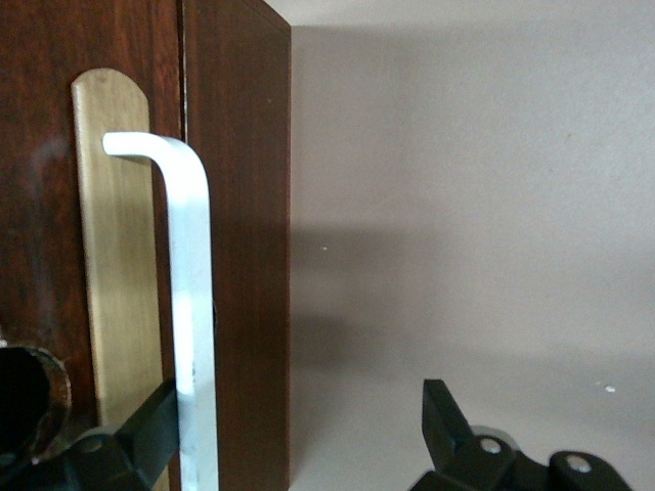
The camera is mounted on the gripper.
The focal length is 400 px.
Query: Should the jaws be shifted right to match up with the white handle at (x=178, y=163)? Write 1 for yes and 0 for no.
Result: 0
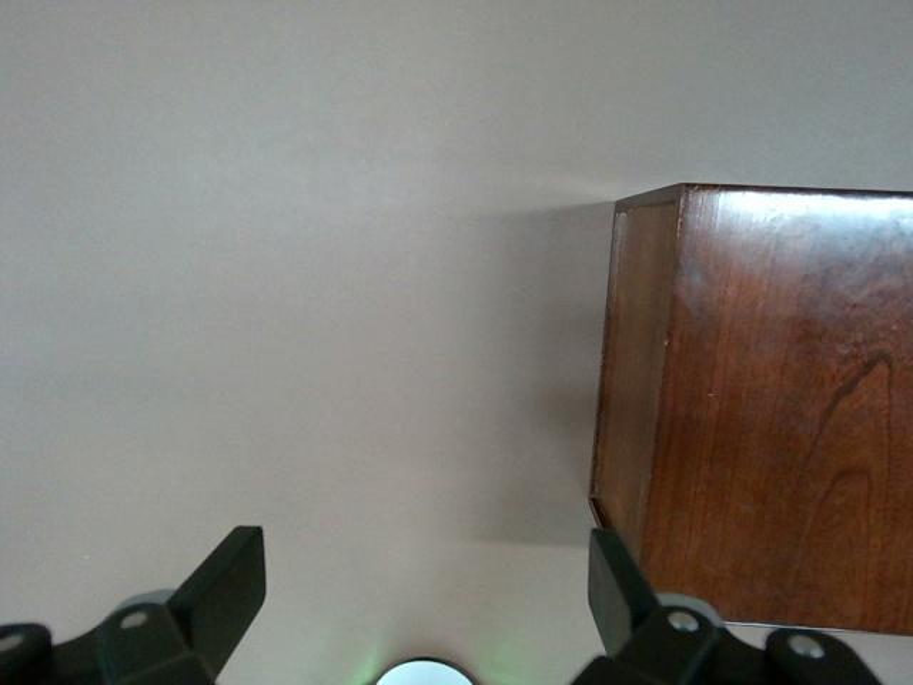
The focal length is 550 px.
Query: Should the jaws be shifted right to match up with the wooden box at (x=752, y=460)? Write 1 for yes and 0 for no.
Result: 1
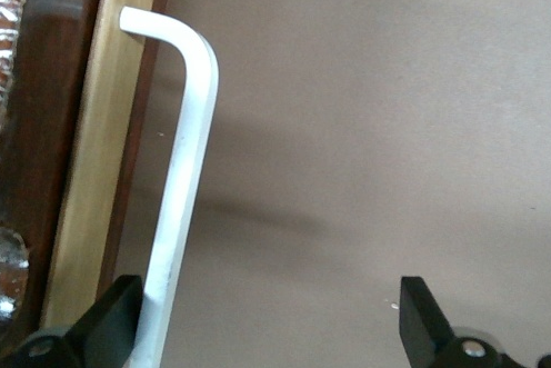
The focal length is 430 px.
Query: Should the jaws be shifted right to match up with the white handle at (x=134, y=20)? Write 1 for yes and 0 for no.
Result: 0
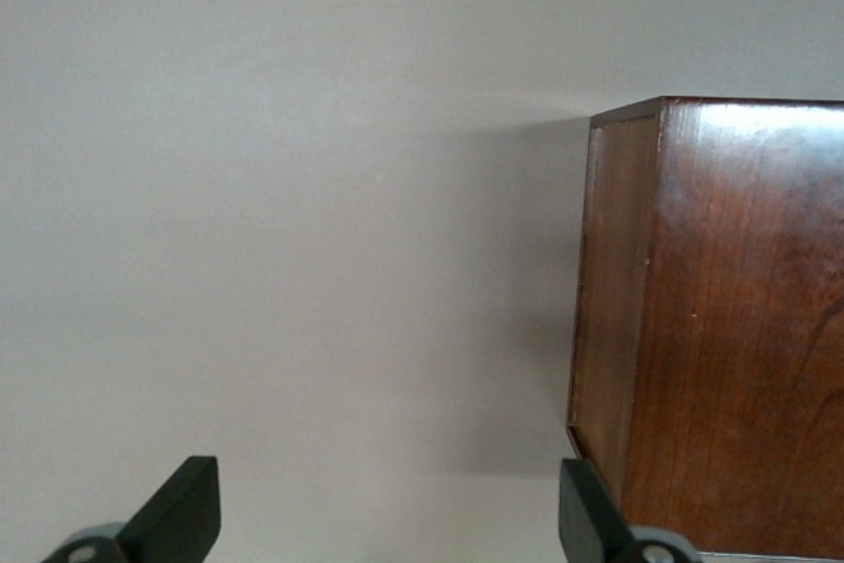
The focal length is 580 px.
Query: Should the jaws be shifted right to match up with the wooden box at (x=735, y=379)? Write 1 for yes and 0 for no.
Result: 1
